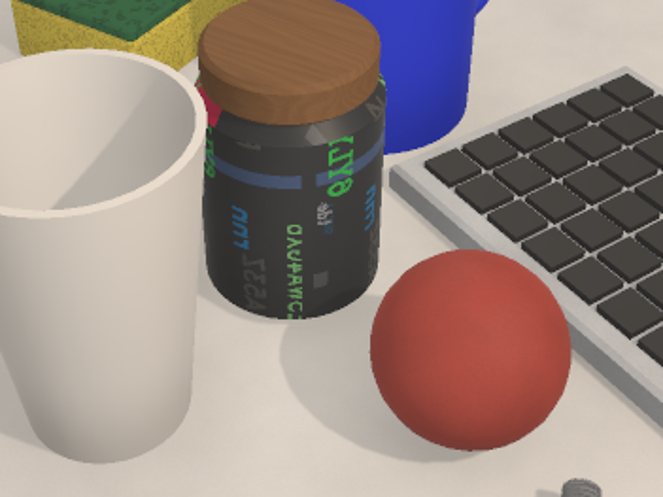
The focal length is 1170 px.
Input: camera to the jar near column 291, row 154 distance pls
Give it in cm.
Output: 36.2 centimeters
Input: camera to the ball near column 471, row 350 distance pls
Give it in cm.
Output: 33.8 centimeters
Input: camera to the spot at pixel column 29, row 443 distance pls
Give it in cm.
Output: 37.8 centimeters
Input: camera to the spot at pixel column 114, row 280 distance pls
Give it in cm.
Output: 31.1 centimeters
